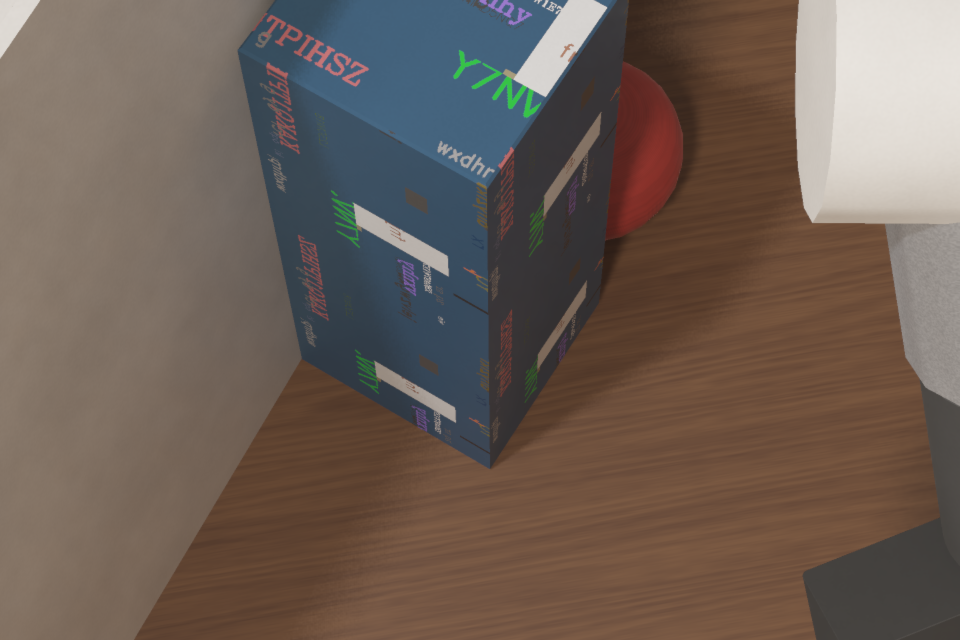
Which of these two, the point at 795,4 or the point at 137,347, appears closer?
the point at 137,347

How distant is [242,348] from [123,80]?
186mm

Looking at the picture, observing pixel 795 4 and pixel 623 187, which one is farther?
pixel 795 4

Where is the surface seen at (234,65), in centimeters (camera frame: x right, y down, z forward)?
(-6.0, -6.2, 56.9)

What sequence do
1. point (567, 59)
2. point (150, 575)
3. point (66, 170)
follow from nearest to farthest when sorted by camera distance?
point (66, 170) < point (567, 59) < point (150, 575)

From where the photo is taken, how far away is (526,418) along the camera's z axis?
0.742m

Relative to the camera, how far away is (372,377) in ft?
2.374

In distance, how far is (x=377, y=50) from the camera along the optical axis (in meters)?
0.564

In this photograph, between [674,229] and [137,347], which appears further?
[674,229]

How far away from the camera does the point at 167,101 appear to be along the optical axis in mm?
538

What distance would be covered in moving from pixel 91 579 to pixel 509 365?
134 millimetres

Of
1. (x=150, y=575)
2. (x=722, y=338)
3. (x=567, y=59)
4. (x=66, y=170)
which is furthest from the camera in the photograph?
(x=722, y=338)

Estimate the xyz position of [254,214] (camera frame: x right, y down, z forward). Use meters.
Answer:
(-0.062, -0.029, 0.637)

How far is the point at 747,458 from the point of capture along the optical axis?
73.6cm

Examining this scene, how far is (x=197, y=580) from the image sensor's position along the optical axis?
72.2 centimetres

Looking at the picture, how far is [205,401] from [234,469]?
67 mm

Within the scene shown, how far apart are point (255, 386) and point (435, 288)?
0.360ft

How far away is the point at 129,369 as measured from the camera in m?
0.598

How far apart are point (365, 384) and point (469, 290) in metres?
0.129

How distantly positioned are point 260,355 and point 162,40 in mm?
200

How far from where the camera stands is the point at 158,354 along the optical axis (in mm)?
614

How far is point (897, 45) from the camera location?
402 millimetres

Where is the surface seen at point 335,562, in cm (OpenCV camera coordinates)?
(-4.5, 7.5, 72.4)
